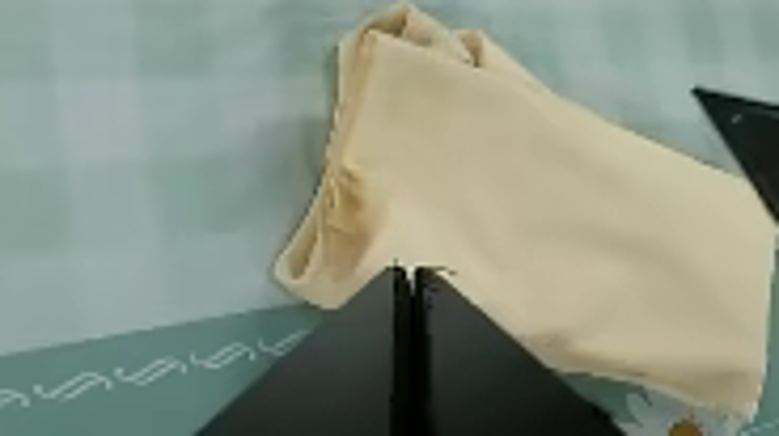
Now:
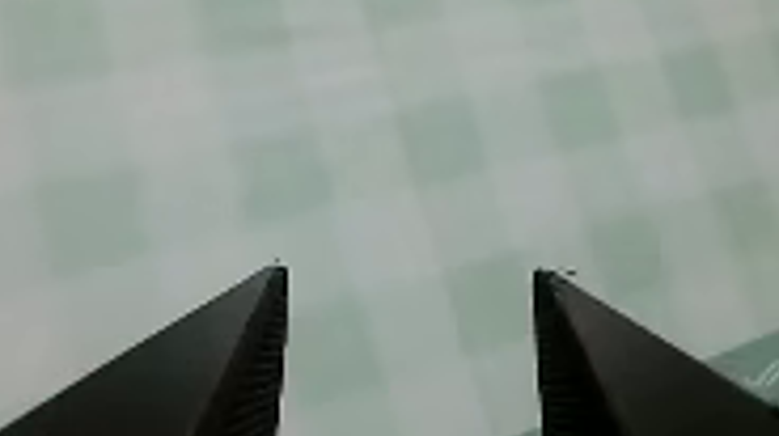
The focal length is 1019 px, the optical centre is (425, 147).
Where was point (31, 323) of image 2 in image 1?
out of view
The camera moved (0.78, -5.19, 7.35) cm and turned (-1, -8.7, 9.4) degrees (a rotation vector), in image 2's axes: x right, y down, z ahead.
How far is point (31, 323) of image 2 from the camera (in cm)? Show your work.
Same point in image 1: out of view, so can't triangulate
Depth by eye ~ 37.4 cm
